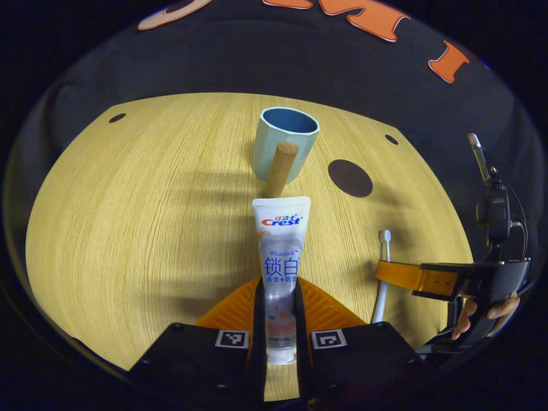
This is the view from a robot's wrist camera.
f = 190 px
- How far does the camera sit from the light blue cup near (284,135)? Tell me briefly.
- The depth is 20.0 centimetres.
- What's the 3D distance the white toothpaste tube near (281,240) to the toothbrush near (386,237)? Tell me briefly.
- That's roughly 22.2 centimetres.
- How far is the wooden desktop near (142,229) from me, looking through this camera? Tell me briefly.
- About 20.2 centimetres from the camera.
